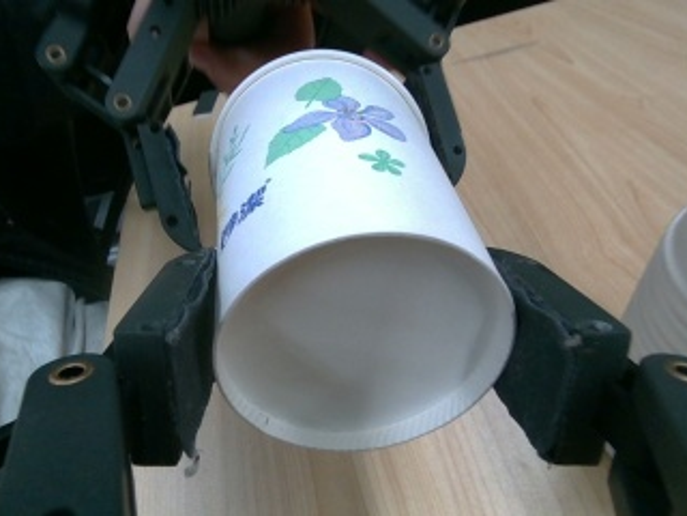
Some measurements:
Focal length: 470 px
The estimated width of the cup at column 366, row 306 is 4.5 cm.
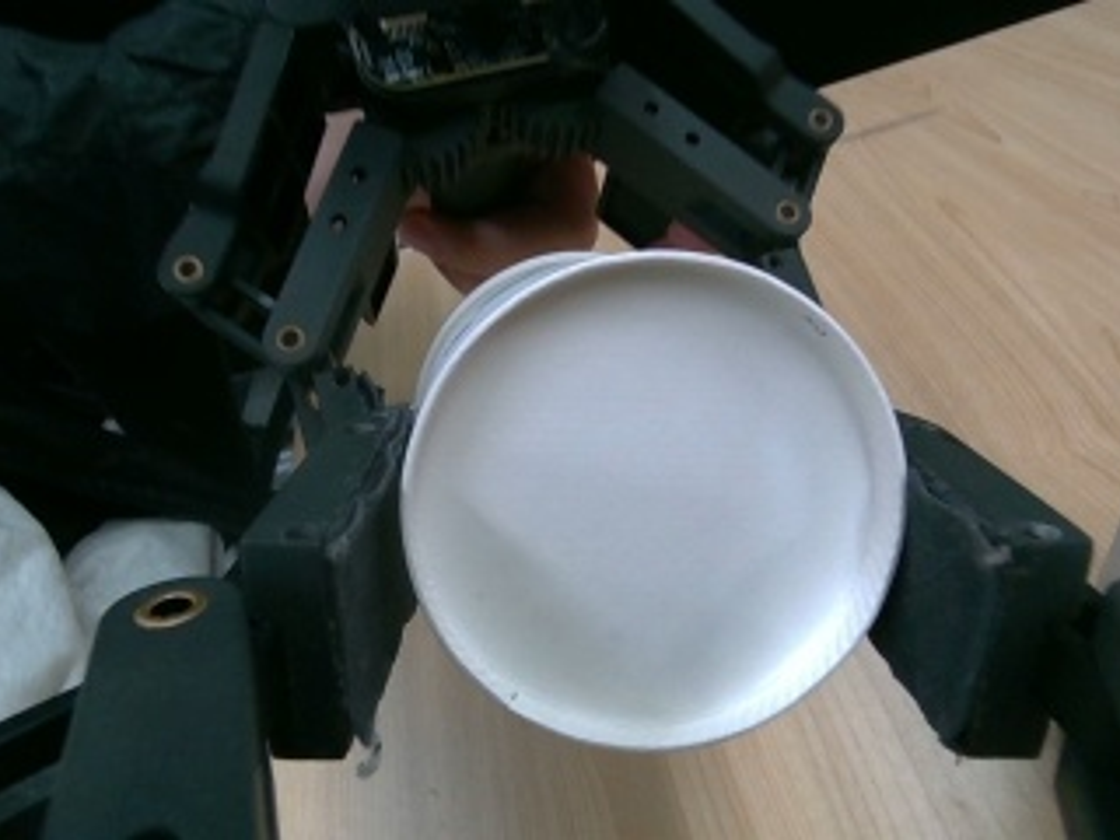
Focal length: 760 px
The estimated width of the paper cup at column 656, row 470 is 5.4 cm.
